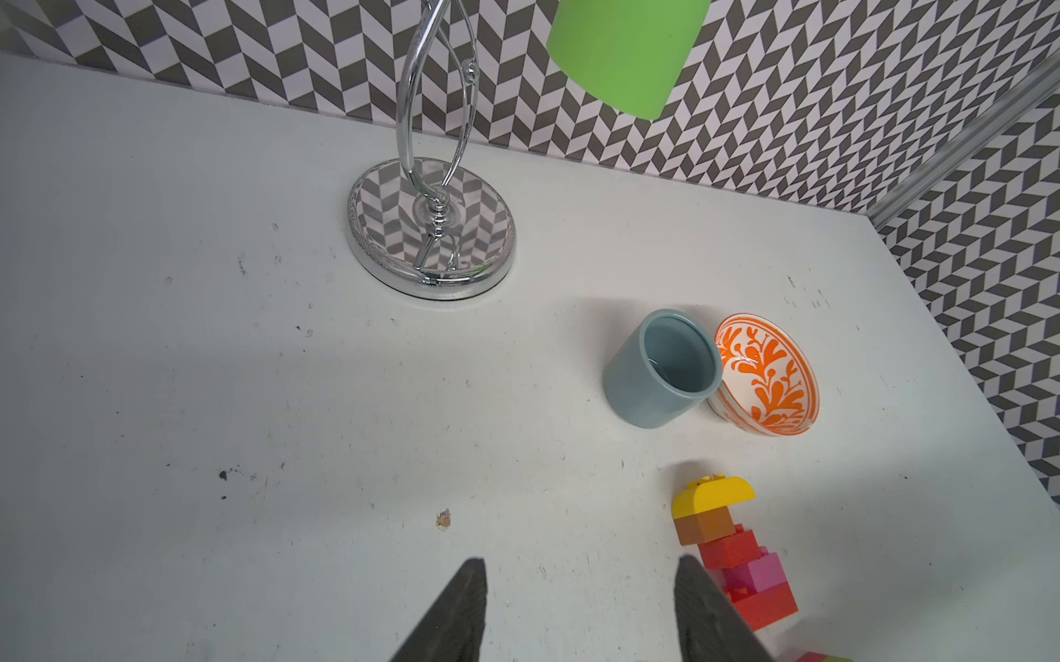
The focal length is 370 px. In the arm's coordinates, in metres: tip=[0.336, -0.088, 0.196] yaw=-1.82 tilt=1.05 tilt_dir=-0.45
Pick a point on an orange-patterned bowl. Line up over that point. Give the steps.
Orange-patterned bowl: at (767, 398)
Going straight down, the gripper lands at: (473, 587)
Gap right in the picture ≈ 0.272 m
Gap up in the picture ≈ 0.157 m
Picture right, in the arm's axes = (cos(yaw), sin(yaw)) = (cos(-1.82), sin(-1.82)) = (-0.247, -0.969)
Picture up, in the arm's axes = (-sin(yaw), cos(yaw)) = (0.969, -0.247)
Move = gap right × picture right + gap up × picture up = 0.272 × (-0.247, -0.969) + 0.157 × (0.969, -0.247) = (0.085, -0.302) m
Target = tip + move = (0.336, -0.088) + (0.085, -0.302) = (0.421, -0.390) m
Length of the move = √(0.085² + (-0.302)²) = 0.314 m
Lined up before the move (within 0.02 m)? 0.314 ≥ 0.02, so no
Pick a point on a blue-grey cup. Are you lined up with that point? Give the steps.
Blue-grey cup: at (649, 370)
Going straight down, the gripper lands at: (473, 587)
Gap right in the picture ≈ 0.104 m
Gap up in the picture ≈ 0.129 m
Picture right, in the arm's axes = (cos(yaw), sin(yaw)) = (cos(-1.82), sin(-1.82)) = (-0.247, -0.969)
Picture up, in the arm's axes = (-sin(yaw), cos(yaw)) = (0.969, -0.247)
Move = gap right × picture right + gap up × picture up = 0.104 × (-0.247, -0.969) + 0.129 × (0.969, -0.247) = (0.099, -0.133) m
Target = tip + move = (0.336, -0.088) + (0.099, -0.133) = (0.435, -0.221) m
Length of the move = √(0.099² + (-0.133)²) = 0.166 m
Lined up (within 0.02 m)? 0.166 ≥ 0.02, so no
